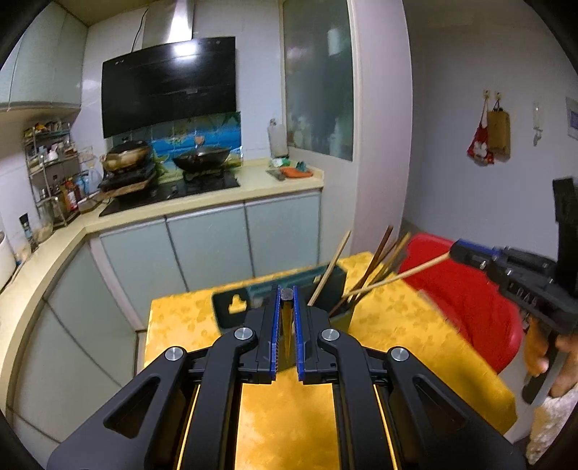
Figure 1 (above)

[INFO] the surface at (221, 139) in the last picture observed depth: 1293 mm.
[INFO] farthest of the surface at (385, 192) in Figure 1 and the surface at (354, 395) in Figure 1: The surface at (385, 192) in Figure 1.
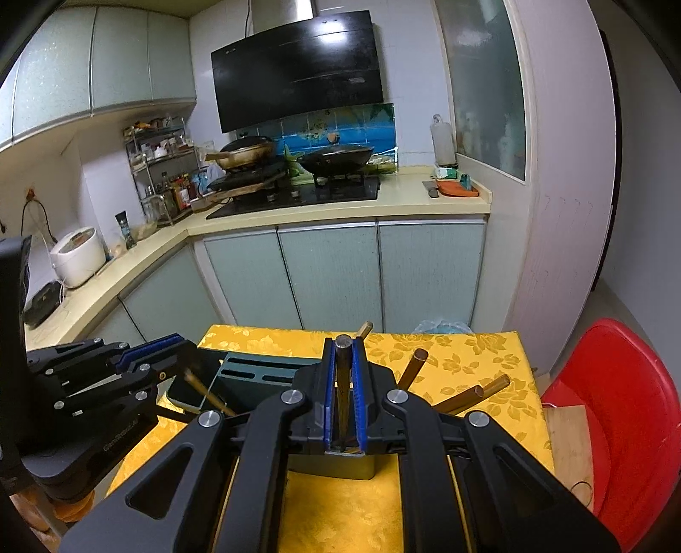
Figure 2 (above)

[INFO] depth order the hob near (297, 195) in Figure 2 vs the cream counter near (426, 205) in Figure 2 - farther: The hob.
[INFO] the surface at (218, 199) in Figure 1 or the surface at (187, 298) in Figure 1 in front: The surface at (187, 298) in Figure 1.
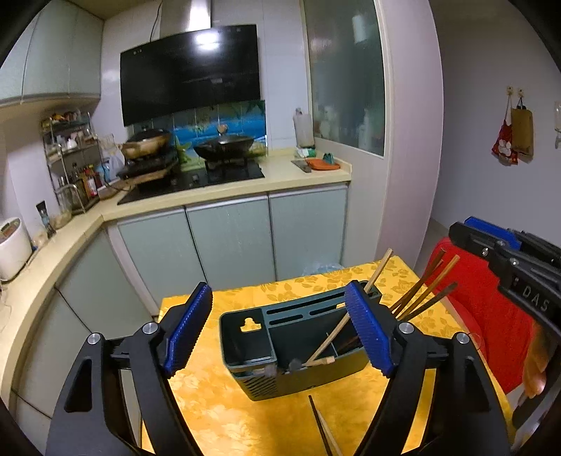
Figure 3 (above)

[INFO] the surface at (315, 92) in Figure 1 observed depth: 939 mm.
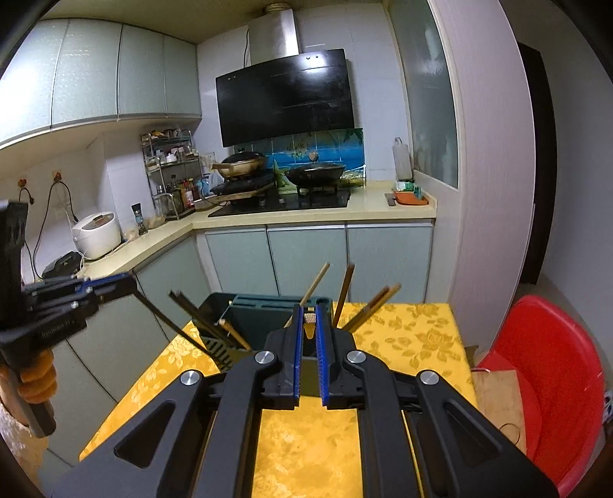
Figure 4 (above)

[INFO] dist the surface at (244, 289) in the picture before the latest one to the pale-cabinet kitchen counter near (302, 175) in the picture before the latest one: 615 mm.
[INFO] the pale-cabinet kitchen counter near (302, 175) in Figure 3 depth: 942 mm.
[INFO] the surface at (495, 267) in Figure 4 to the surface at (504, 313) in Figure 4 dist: 251 mm.
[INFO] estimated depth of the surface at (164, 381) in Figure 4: 380 mm.
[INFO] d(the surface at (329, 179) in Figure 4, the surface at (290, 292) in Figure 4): 608 mm.
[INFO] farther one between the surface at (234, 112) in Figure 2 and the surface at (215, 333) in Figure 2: The surface at (234, 112) in Figure 2.
